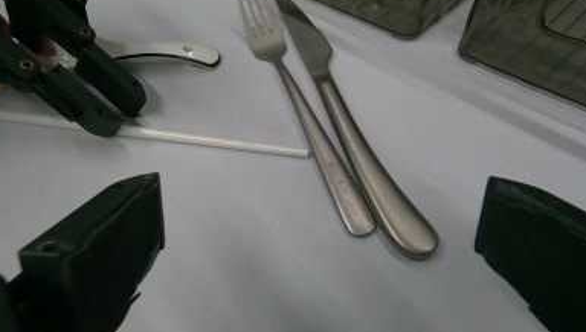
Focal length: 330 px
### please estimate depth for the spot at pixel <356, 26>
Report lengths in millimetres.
228

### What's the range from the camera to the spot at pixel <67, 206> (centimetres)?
16.3

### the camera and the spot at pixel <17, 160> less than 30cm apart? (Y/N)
Y

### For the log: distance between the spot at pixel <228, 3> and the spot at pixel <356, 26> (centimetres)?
10.9

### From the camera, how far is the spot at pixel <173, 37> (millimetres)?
244

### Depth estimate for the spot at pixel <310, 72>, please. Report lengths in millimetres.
201

